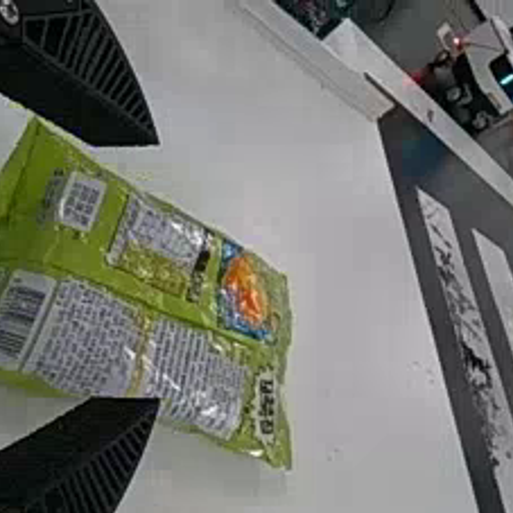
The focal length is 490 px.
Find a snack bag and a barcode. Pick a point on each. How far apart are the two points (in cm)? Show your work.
Snack bag: at (98, 299), depth ≈ 27.0 cm
Barcode: at (23, 299), depth ≈ 24.6 cm
Difference in the image plane ≈ 2.7 cm
Depth difference = 27.0 - 24.6 = 2.4 cm
Total distance = √(difference in the image plane² + depth difference²) = √(2.7² + 2.4²) = 3.6 cm
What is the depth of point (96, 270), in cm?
27.5
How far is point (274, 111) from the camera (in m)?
0.597
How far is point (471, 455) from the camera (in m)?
2.145
